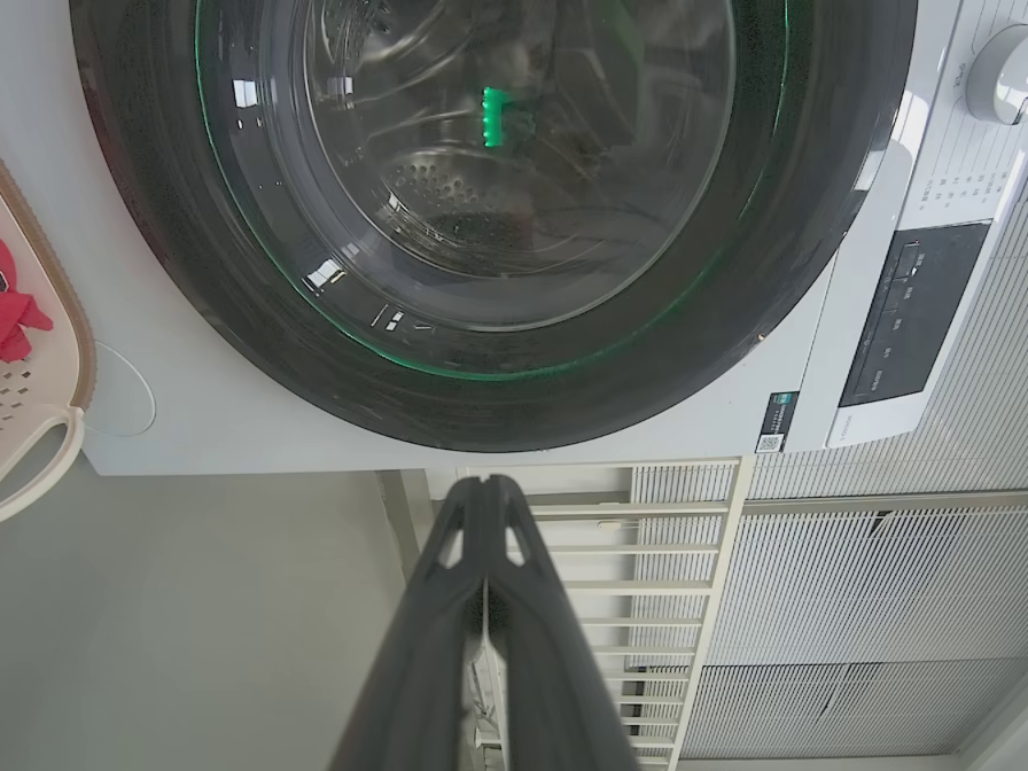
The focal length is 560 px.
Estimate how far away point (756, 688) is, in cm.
209.6
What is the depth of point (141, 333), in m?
0.446
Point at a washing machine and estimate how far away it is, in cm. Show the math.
Location: (552, 231)
Endpoints: (88, 236), (996, 236)
Span in the image = 996 - 88 = 908 px
Physical span: about 64.8 cm
Depth = focal length * physical span / span in the image = 560 * 64.8 / 908 = 40.0 cm
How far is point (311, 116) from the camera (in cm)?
37.6
